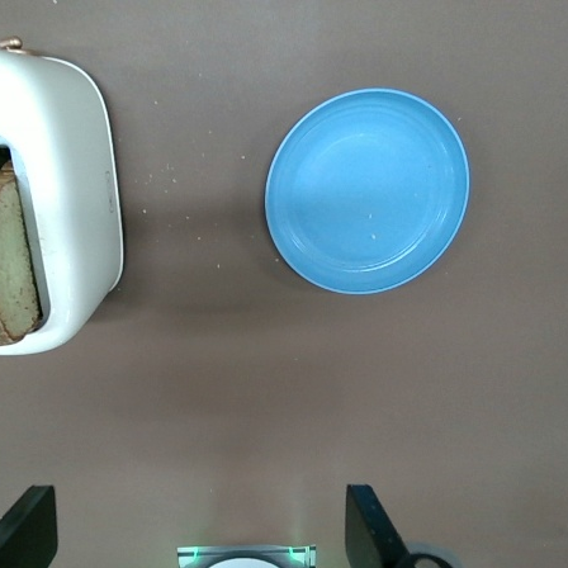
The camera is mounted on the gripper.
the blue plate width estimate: 0.196 m
